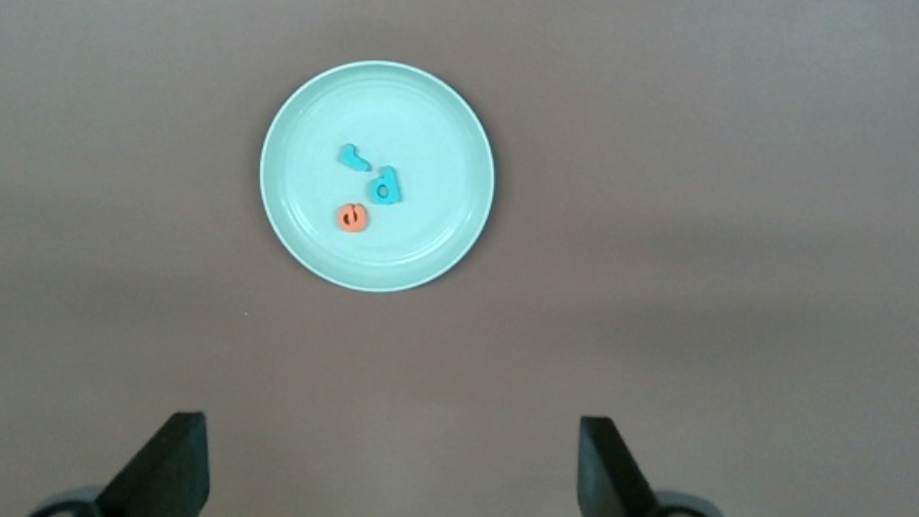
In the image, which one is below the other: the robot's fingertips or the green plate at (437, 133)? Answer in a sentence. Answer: In the image, the robot's fingertips are below the green plate at (437, 133).
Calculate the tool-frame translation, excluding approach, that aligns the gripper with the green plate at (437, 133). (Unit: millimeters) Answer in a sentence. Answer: To center the green plate at (437, 133) on the tool axis, the gripper moves 12 mm to the right and 73 mm up.
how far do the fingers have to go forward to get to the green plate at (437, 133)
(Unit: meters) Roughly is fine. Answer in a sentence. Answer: The green plate at (437, 133) lies ahead of the gripper tips, along the gripper axis, by 0.39 m.
